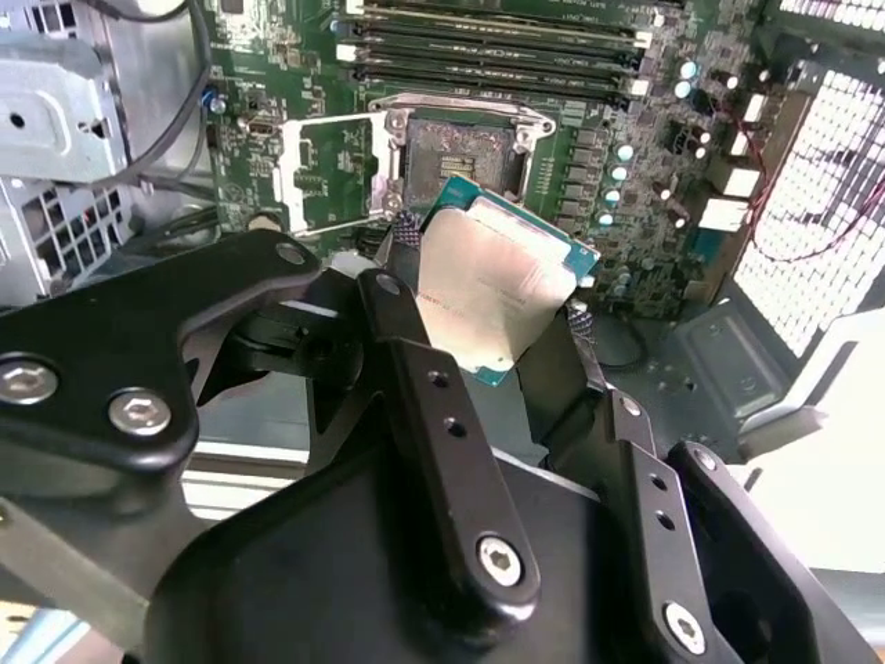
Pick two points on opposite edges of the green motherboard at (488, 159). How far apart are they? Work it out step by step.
Real span: about 28.4 cm
Edge pixels: (213, 159), (710, 159)
Apparent span = 710 - 213 = 497 px
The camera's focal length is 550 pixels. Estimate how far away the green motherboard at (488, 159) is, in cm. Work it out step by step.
Distance = focal length * real span / apparent span = 550 * 28.4 / 497 = 31.4 cm
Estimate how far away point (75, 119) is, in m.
0.226
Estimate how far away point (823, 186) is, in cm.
24.6
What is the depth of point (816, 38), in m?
0.235
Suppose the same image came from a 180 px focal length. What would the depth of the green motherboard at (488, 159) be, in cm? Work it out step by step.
Distance = focal length * real span / apparent span = 180 * 28.4 / 497 = 10.3 cm
